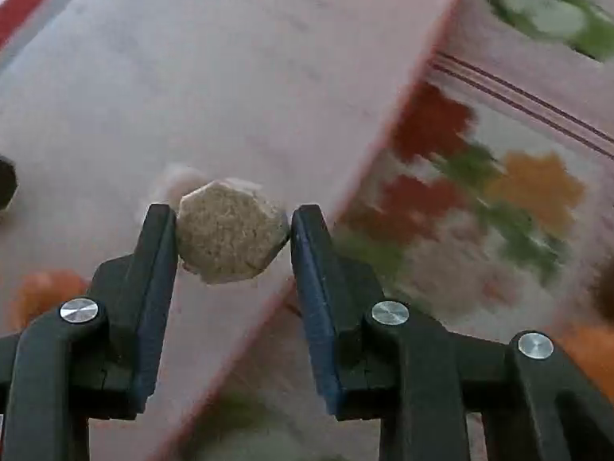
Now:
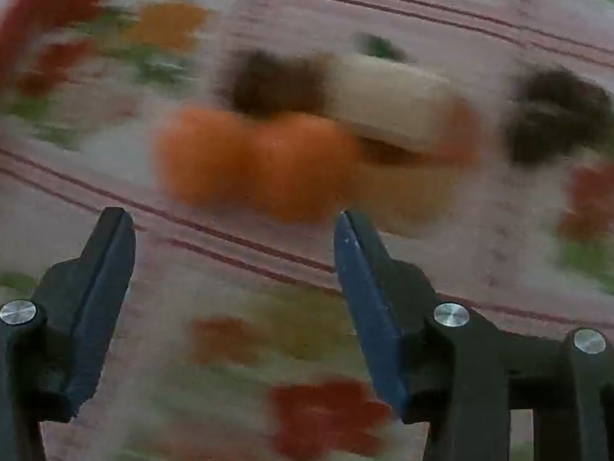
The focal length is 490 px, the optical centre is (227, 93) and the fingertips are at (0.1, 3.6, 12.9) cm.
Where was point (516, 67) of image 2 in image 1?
out of view
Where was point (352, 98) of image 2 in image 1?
out of view
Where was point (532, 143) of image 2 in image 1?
out of view
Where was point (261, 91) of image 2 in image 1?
out of view
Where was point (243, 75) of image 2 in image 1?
out of view
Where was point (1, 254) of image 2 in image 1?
[311, 436]
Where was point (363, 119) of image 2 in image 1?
out of view
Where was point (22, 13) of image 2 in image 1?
[397, 129]
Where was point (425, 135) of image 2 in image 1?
out of view
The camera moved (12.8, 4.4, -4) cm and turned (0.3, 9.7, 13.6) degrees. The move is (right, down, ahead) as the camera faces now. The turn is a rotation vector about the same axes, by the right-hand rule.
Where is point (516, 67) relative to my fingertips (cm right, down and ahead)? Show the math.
Same point in image 1: out of view, so can't triangulate
Depth by eye ≈ 18.2 cm
Right of the camera ≈ 12.2 cm
Down from the camera ≈ -1.1 cm
From the fingertips = (right, down, depth) − fingertips = (12.2, -1.1, 18.2) − (0.1, 3.6, 12.9) = (12.1, -4.7, 5.3) cm
Between the fingers? no
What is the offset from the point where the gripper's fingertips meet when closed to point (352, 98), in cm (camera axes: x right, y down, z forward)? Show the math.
Same point in image 1: out of view, so can't triangulate
Depth by eye ≈ 16.4 cm
Right of the camera = (x − centre x) × depth ÷ focal length = (352 − 227) × 16.4 ÷ 490 = 4.2 cm
Down from the camera = (y − centre y) × depth ÷ focal length = (98 − 93) × 16.4 ÷ 490 = 0.2 cm
From the fingertips = (right, down, depth) − fingertips = (4.2, 0.2, 16.4) − (0.1, 3.6, 12.9) = (4.1, -3.4, 3.5) cm
Between the fingers? no
